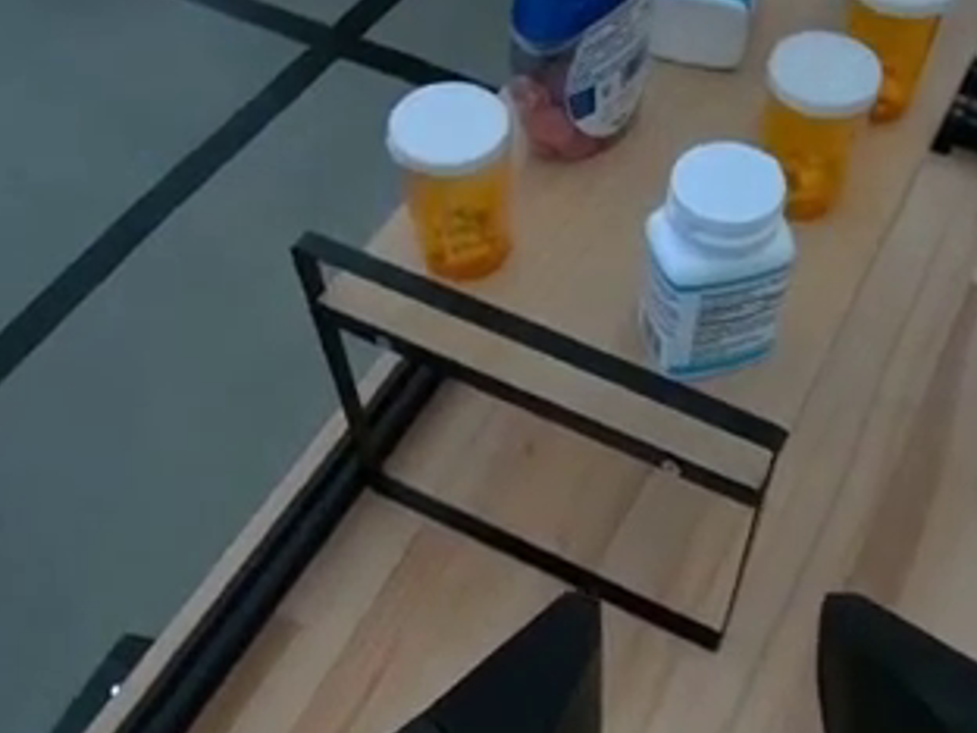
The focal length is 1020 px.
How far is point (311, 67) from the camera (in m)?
2.00
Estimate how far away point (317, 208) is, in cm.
179.6
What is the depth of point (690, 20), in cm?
47.8
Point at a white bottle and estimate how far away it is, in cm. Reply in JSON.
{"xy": [721, 239], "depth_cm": 33.8}
